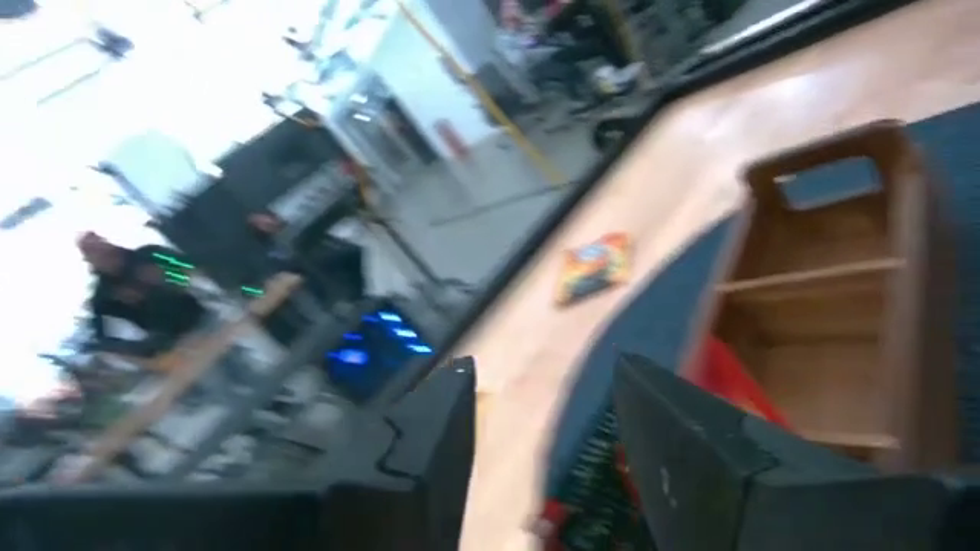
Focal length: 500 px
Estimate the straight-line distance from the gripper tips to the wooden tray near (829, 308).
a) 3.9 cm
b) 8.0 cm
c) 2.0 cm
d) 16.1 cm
d)
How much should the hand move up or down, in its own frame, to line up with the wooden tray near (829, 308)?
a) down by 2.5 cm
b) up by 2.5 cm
a)
